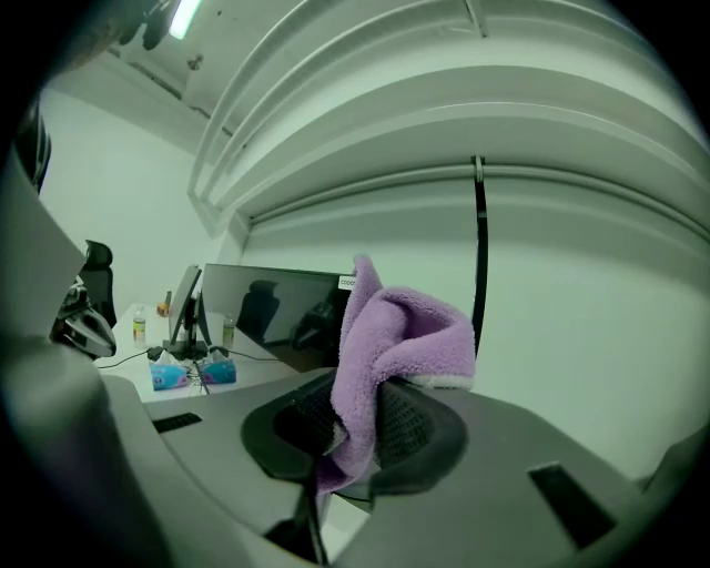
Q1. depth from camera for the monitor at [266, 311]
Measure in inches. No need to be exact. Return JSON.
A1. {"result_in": 9}

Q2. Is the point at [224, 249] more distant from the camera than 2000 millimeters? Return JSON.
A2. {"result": false}

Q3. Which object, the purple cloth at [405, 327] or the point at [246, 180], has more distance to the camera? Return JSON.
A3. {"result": "point at [246, 180]"}

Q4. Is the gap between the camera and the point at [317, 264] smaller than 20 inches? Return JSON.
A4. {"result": false}

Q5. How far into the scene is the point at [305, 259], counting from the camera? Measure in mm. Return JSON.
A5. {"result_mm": 886}

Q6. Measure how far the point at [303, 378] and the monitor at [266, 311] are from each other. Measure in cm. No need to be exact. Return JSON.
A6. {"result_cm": 17}

